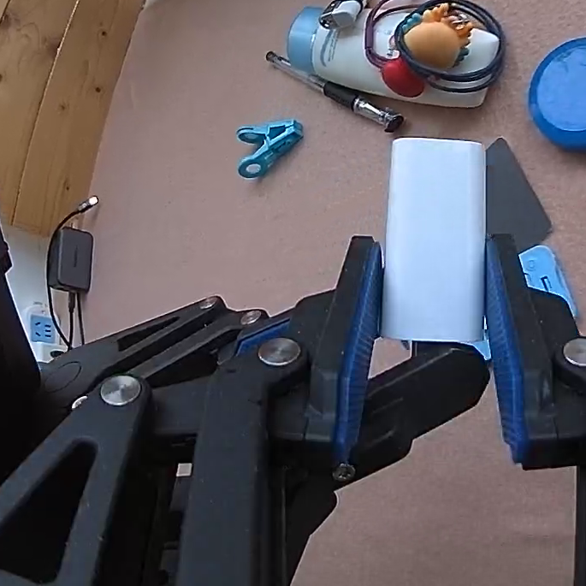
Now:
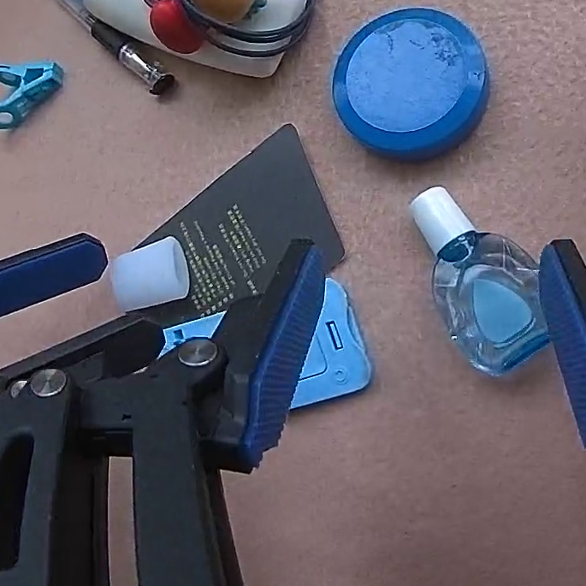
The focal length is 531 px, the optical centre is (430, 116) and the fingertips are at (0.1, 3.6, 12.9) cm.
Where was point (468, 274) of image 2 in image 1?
out of view
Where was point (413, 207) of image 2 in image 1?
out of view
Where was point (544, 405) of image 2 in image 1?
out of view
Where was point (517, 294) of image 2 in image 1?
out of view
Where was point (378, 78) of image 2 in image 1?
[561, 94]
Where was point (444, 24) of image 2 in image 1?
out of view
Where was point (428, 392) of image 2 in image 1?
out of view
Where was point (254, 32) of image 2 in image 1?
[463, 74]
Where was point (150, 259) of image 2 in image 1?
[418, 259]
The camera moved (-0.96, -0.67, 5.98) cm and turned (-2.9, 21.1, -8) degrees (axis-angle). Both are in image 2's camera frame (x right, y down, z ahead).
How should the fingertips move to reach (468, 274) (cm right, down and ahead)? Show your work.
In image 1: out of view, so can't triangulate
Estimated depth ≈ 13.6 cm
Right of the camera ≈ 1.0 cm
Down from the camera ≈ 4.2 cm
Offset = (right, down, depth) − fingertips = (1.0, 4.2, 13.6) − (0.1, 3.6, 12.9) = (0.9, 0.6, 0.7) cm
Would the fingertips close on that exact spot? maybe
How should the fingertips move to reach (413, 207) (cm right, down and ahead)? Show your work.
In image 1: out of view, so can't triangulate
Estimated depth ≈ 15.1 cm
Right of the camera = (x − centre x) × depth / focal length = (413 − 430) × 15.1 / 531 = -0.5 cm
Down from the camera = (y − centre y) × depth / focal length = (207 − 116) × 15.1 / 531 = 2.6 cm
Offset = (right, down, depth) − fingertips = (-0.5, 2.6, 15.1) − (0.1, 3.6, 12.9) = (-0.6, -1.0, 2.2) cm
Would the fingertips close on that exact spot? no
